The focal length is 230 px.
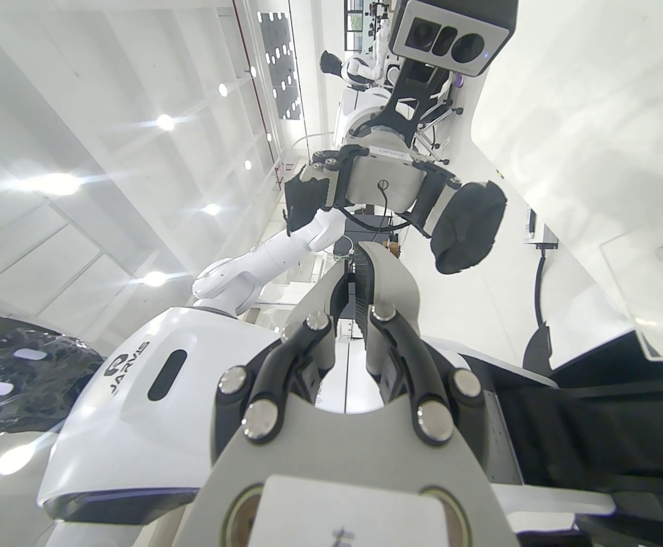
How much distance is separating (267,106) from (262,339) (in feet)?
24.622

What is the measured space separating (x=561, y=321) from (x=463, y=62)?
76.8cm

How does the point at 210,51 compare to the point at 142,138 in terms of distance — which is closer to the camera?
the point at 142,138

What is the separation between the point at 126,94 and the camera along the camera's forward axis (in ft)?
12.010

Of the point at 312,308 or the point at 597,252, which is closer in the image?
the point at 312,308

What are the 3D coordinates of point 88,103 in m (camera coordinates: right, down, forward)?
(-3.759, -2.168, 3.278)

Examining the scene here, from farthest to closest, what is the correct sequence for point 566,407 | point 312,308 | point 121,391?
1. point 566,407
2. point 121,391
3. point 312,308

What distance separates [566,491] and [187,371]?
63.6cm

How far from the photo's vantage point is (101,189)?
3.675 meters

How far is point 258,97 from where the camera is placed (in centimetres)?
611.8

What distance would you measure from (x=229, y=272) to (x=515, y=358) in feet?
5.039

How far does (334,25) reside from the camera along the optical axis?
4.919 m

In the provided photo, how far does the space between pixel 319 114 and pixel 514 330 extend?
6705mm

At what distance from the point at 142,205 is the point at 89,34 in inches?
93.52

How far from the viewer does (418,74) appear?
17.0 cm

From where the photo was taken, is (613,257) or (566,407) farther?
(566,407)

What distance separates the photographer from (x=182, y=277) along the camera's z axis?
4.827m

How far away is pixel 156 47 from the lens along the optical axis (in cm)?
393.7

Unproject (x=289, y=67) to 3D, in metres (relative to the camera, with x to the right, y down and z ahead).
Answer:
(-1.535, -4.688, 5.733)

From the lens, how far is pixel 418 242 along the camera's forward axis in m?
3.441

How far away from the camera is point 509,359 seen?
4.448 ft

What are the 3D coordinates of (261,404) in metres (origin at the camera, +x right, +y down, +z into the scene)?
(-0.023, 0.038, 0.058)

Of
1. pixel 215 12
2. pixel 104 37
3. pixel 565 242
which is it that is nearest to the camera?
pixel 565 242
